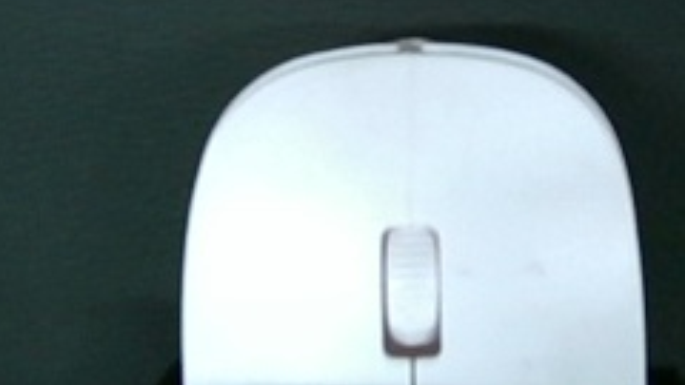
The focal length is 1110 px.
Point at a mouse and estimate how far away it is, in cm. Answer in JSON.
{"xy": [412, 263], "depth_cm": 13.3}
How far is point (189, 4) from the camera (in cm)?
15.8
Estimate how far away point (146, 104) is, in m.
0.16
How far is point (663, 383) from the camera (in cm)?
15.3
